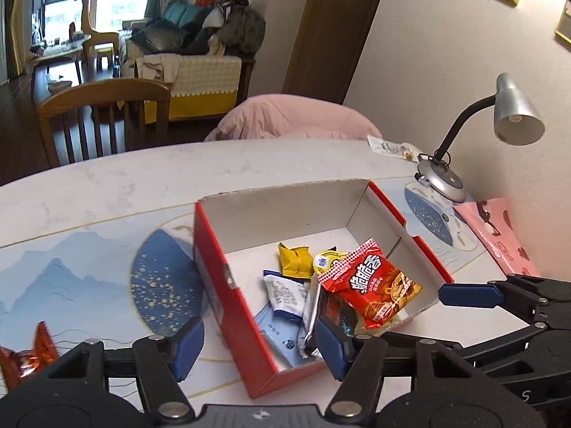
Query: Which is farther away in this picture, the yellow packet seen at column 295, row 260 or the pink-covered seat?
Result: The pink-covered seat
Query: Does the yellow packet seen at column 295, row 260 stretch wider than 0.1 metres?
Result: No
Query: Tell which is farther away: the pink sheet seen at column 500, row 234 or the wooden chair.
Result: The wooden chair
Query: How far does the camera sit from the orange wrapper?
Result: 0.215 metres
Query: Which of the small packet seen at column 393, row 146 and the white-and-blue packet seen at column 285, row 295 is at the front, depth-wise?
Result: The white-and-blue packet
Query: If I drew a straight line from the white-and-blue packet seen at column 285, row 295 to the red cardboard box seen at column 224, row 274, how long would it be?
Result: 0.105 metres
